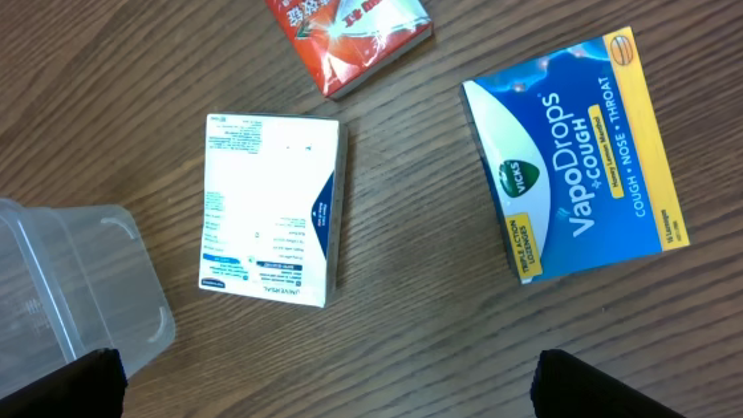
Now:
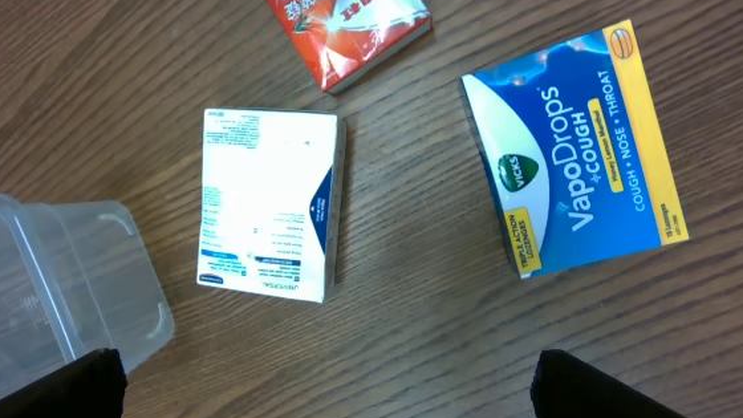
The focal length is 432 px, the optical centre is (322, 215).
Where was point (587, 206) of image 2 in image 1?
[587, 211]
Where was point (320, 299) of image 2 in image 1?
[321, 303]
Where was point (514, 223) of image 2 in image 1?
[515, 228]
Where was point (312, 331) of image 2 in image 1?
[313, 335]
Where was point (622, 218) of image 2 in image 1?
[623, 223]
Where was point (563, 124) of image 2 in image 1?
[563, 130]
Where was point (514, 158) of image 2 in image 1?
[515, 164]
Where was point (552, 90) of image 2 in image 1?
[553, 97]
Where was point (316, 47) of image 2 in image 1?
[318, 52]
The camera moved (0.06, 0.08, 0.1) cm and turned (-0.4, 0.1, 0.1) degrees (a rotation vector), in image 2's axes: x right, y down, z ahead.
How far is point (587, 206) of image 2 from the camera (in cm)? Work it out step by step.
Match in image 1: (587, 211)
Lens distortion: small
With the camera's turn undone = (587, 211) rotated by (0.4, -0.1, -0.1) degrees = (586, 208)
Disparity in y = 208 - 206 = 2 px, too small to triangulate
Depth ~ 21.6 cm
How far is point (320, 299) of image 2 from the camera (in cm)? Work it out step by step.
Match in image 1: (321, 303)
Lens distortion: small
With the camera's turn undone = (321, 303) rotated by (0.4, -0.1, -0.1) degrees = (320, 300)
Disparity in y = 300 - 299 = 1 px, too small to triangulate
Depth ~ 25.1 cm
